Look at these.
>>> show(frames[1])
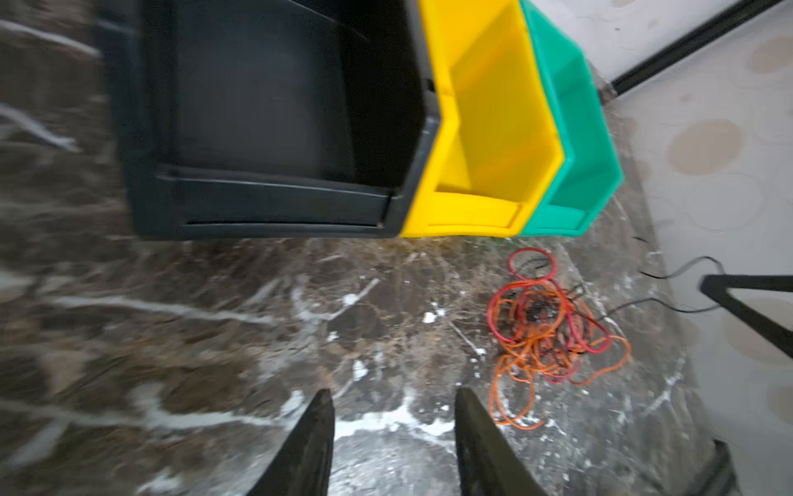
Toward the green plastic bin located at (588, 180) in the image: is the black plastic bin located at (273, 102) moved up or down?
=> Down.
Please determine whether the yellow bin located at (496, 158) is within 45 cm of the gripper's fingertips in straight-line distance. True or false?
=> True.
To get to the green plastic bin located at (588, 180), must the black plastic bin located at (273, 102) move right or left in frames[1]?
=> Right.
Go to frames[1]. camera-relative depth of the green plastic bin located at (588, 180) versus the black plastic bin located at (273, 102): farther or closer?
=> Farther.
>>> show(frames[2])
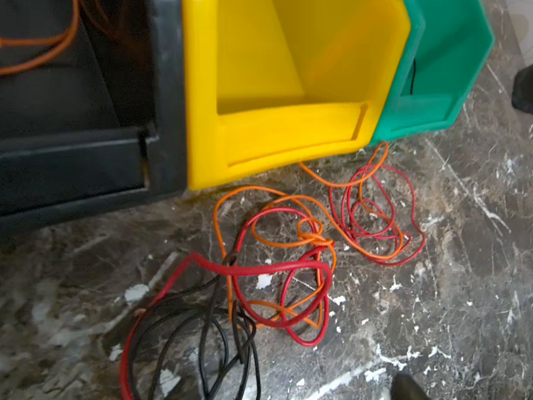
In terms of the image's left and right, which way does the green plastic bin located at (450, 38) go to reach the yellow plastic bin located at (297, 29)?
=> Left.
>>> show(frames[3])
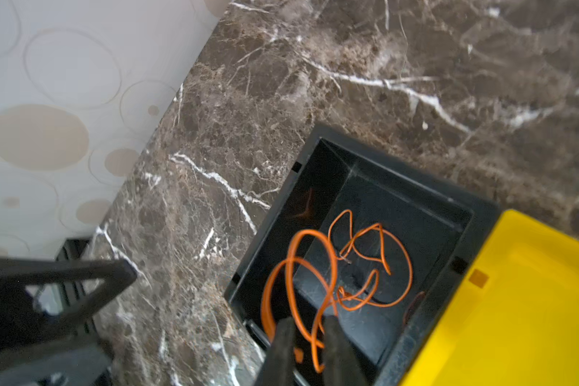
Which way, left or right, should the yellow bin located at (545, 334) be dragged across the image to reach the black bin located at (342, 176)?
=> Left.
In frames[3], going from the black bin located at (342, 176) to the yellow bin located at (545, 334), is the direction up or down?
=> Down.
